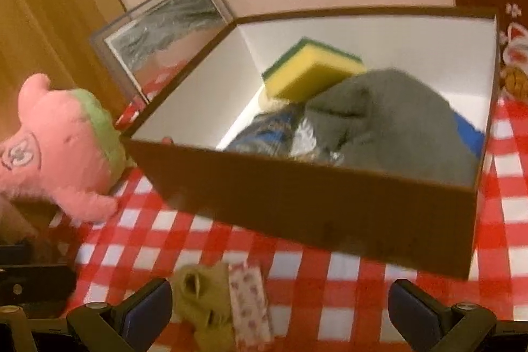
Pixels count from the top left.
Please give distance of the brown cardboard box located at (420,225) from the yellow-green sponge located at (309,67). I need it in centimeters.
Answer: approx 20.2cm
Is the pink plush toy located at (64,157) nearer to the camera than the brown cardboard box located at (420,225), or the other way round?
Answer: The brown cardboard box is closest.
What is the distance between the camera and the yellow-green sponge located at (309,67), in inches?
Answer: Maybe 15.3in.
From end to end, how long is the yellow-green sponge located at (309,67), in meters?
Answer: I'd put the yellow-green sponge located at (309,67) at 0.091m.
